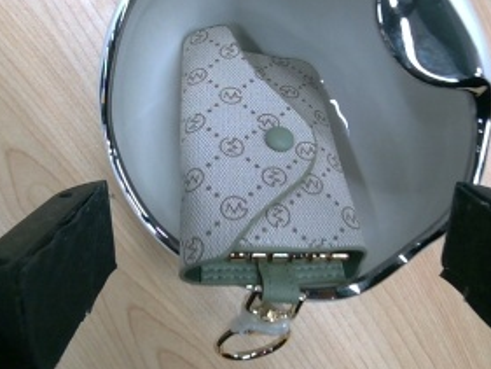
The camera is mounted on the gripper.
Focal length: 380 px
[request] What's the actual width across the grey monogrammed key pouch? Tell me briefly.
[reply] Looks like 58 millimetres.
